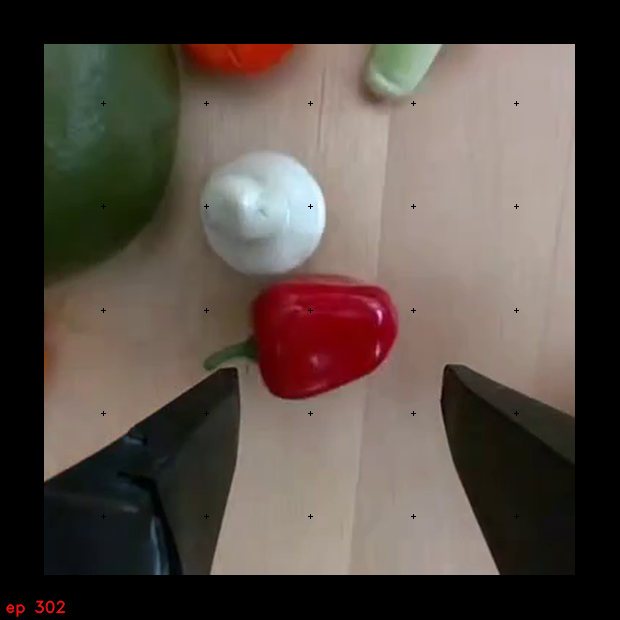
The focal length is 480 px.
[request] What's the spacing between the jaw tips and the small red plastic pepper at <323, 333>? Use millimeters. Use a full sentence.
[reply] Distance from the claw tips to the small red plastic pepper at <323, 333> is estimated at 14mm.
